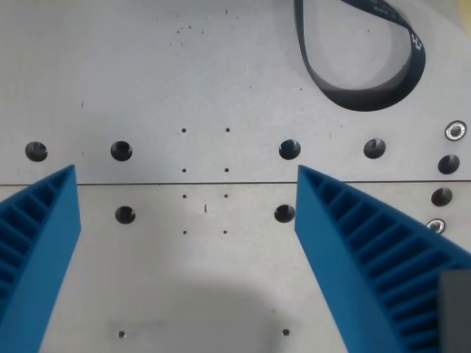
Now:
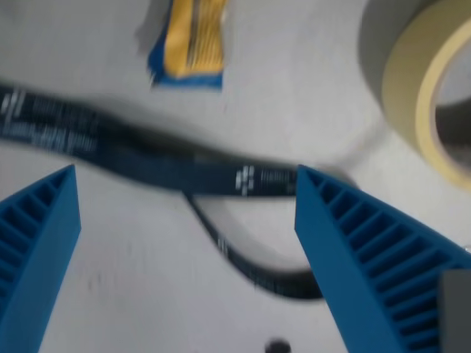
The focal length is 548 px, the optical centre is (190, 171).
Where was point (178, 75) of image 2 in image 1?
out of view
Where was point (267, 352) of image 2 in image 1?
[280, 153]
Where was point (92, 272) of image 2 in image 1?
[186, 21]
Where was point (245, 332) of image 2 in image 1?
[274, 127]
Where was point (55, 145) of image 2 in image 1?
out of view
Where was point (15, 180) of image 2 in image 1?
out of view
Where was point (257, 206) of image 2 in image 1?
[338, 20]
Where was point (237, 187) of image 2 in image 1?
out of view
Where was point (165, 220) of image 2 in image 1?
[265, 1]
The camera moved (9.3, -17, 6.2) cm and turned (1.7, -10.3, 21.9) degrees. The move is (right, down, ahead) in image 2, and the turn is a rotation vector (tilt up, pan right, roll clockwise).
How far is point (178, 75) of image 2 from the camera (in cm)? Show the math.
In image 1: out of view, so can't triangulate
Estimated depth ≈ 27.6 cm
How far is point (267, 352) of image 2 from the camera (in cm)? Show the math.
In image 1: (280, 153)
Lens distortion: small
Without the rotation = (280, 153) rotated by (-1.7, 10.3, -21.9) degrees = (372, 116)
Shift in y = 116 - 352 = -236 px
Pixels from centre = 116 - 171 = -55 px
Depth = (focal length × move down - pixels from centre × move ahead) / shift = (548 × (-17) - (-55) × 6.2) / (-236) = (-9316 - (-341)) / (-236) = -8975 / (-236) = 38.0 cm
